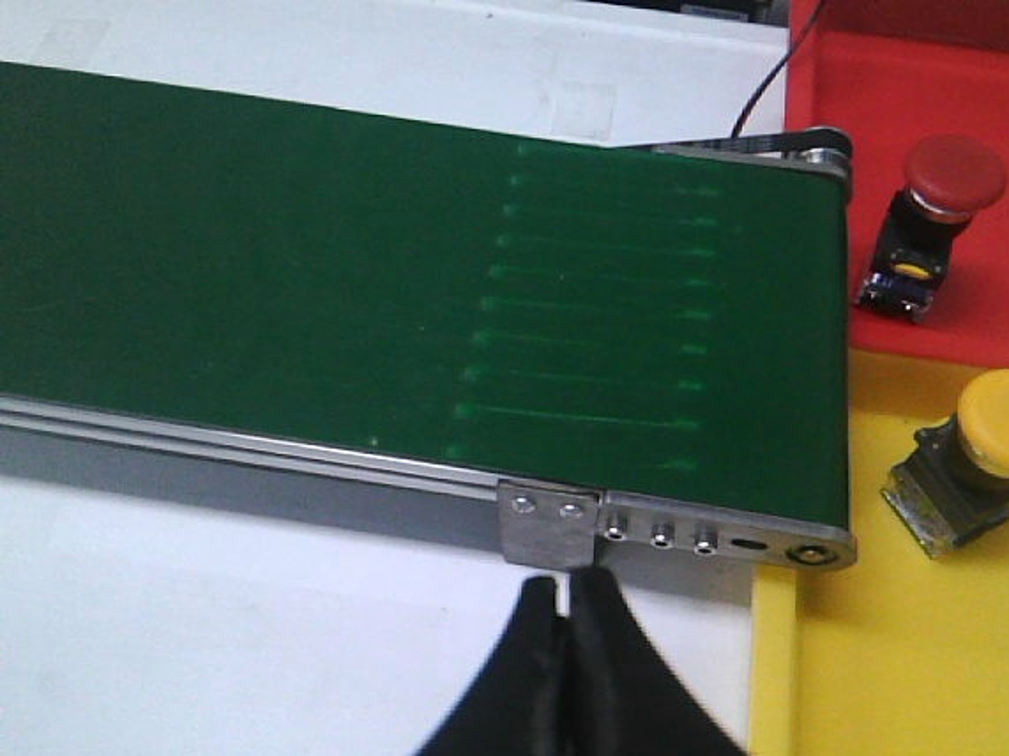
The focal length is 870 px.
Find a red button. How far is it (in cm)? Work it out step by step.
Pixel: (951, 172)
Endpoints: (905, 173), (1006, 173)
Span in the image = 1006 - 905 = 101 px
True span ≈ 3.7 cm
Depth = focal length × true span / span in the image = 870 × 3.7 / 101 = 31.9 cm
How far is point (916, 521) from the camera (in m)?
0.334
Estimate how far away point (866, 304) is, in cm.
39.0
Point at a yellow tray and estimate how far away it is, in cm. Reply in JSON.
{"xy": [940, 698], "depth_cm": 31.0}
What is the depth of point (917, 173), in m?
0.336
